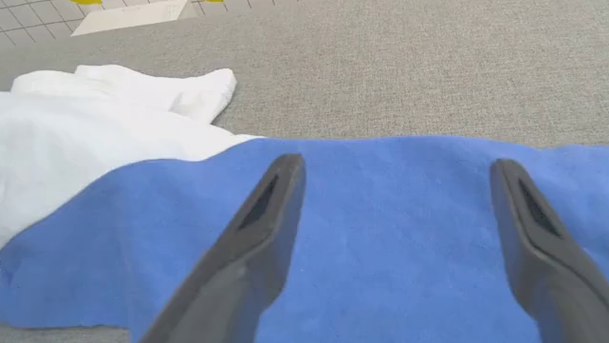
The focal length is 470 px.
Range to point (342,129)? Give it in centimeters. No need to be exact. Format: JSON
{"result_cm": 27}
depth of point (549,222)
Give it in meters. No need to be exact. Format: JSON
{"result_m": 0.08}
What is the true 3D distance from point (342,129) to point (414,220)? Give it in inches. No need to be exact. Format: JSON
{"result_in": 3}
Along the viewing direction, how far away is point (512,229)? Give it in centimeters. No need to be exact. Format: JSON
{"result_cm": 8}
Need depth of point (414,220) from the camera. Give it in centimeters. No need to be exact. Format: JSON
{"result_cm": 21}
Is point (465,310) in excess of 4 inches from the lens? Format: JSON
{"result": true}
